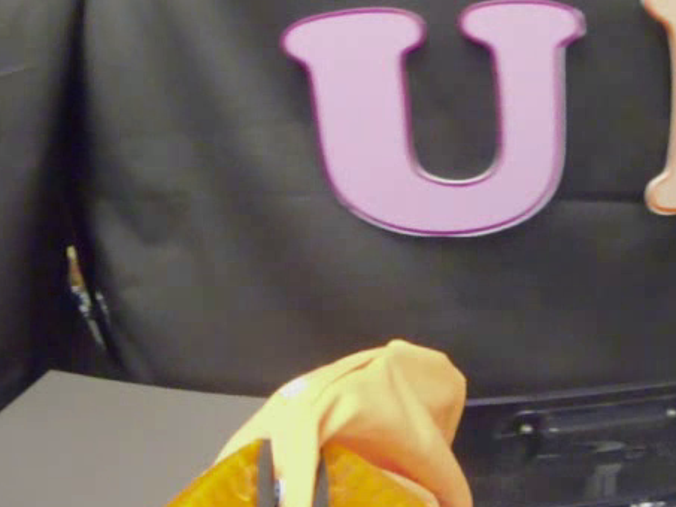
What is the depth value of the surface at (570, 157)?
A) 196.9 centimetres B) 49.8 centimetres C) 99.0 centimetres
B
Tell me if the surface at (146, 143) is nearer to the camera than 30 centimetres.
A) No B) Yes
A
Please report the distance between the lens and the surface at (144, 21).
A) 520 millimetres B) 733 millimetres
A
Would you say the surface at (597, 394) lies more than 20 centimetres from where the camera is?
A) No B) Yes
B
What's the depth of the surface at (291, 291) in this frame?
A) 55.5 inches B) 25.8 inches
B
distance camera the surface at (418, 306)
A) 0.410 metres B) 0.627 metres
B
